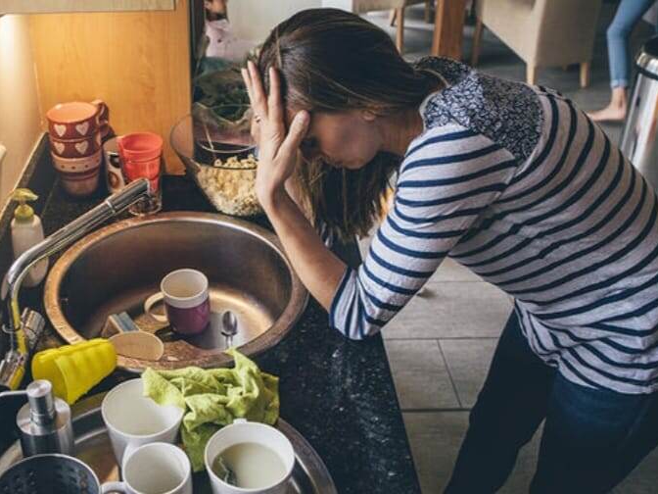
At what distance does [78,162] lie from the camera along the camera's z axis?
1507 millimetres

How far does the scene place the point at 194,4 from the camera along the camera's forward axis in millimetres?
2037

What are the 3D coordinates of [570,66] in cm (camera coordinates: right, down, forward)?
(136, -102, 466)

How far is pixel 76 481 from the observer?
86 centimetres

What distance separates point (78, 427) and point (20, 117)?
636 millimetres

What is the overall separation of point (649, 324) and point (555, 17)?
9.89 feet

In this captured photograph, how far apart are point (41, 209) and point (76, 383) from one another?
508 millimetres

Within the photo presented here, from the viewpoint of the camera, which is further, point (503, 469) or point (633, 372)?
point (503, 469)

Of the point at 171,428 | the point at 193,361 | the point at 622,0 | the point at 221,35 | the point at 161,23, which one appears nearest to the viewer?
the point at 171,428

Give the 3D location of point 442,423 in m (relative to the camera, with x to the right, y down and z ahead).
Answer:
(0.30, 0.47, 2.19)

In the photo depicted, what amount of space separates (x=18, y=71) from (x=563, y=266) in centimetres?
99

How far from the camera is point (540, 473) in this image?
1467 mm

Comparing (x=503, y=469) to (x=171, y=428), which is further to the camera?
(x=503, y=469)

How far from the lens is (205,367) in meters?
1.14

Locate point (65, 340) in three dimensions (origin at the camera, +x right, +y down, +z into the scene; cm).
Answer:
(-38, 13, 118)

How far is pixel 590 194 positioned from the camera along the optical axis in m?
1.08

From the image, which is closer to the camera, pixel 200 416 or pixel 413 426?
pixel 200 416

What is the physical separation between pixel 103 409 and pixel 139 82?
82 cm

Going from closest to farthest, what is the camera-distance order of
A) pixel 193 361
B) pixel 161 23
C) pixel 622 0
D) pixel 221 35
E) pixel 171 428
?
pixel 171 428
pixel 193 361
pixel 161 23
pixel 221 35
pixel 622 0

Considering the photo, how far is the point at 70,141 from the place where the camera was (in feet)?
4.91

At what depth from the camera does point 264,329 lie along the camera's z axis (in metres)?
1.49

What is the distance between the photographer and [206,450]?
92 centimetres

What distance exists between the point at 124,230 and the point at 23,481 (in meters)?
0.69
